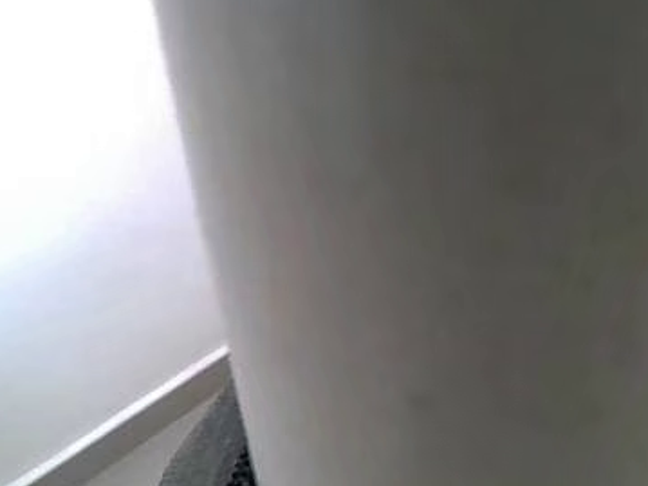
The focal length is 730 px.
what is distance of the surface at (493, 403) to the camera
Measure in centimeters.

Its depth is about 5.7 cm.

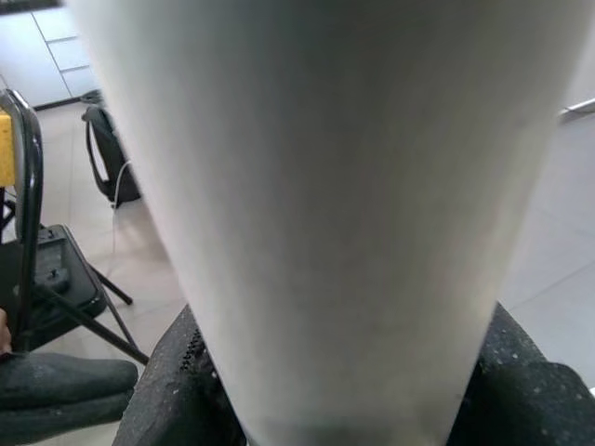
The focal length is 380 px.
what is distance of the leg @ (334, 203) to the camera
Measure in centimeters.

Its depth is about 4.5 cm.

